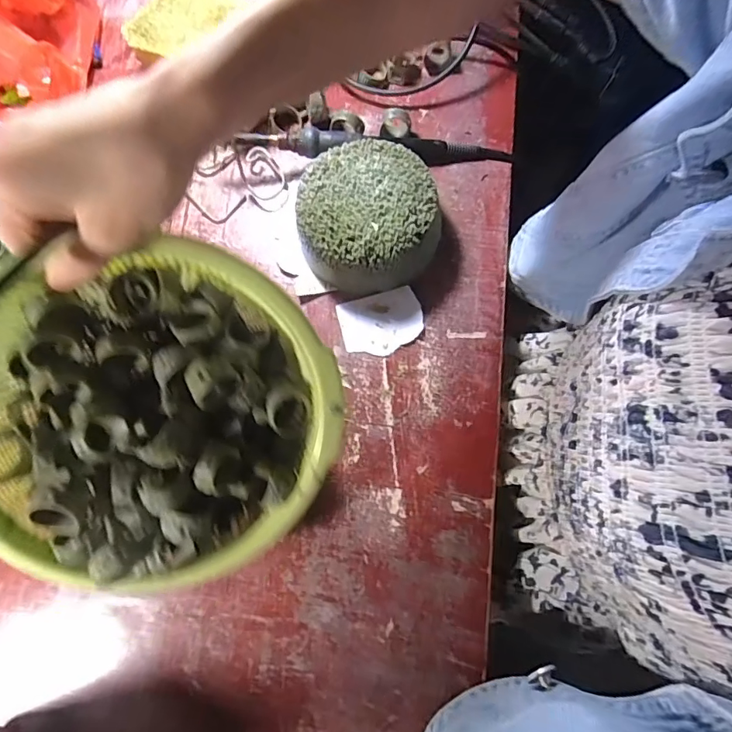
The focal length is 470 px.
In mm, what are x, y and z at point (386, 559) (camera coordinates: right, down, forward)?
(14, 129, 315)

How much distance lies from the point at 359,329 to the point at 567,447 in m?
0.166

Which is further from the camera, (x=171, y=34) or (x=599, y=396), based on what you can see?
(x=171, y=34)

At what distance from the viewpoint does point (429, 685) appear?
0.295 metres

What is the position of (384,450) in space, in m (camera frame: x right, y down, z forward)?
(0.013, 0.060, 0.334)

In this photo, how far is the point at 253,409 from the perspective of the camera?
0.895 ft

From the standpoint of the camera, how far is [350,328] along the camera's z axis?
35.9cm

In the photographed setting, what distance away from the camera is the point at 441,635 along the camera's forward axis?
301 mm

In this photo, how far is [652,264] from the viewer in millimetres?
202

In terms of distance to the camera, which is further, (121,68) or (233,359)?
(121,68)

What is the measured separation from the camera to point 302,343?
262 millimetres

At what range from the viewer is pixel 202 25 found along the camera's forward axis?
1.285 feet

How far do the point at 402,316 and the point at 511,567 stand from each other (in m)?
0.196

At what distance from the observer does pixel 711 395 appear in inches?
6.70

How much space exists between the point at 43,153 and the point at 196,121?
0.187 ft

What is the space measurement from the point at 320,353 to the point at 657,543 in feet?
0.579

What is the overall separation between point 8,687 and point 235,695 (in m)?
0.157

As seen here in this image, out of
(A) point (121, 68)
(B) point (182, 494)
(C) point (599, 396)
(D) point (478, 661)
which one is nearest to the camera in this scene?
(C) point (599, 396)

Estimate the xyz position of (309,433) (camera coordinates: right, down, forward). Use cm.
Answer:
(-3.5, 4.1, 28.9)

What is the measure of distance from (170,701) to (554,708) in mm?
234

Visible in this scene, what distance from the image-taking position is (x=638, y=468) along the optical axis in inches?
7.47

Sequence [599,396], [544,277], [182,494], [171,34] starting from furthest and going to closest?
[171,34], [544,277], [182,494], [599,396]
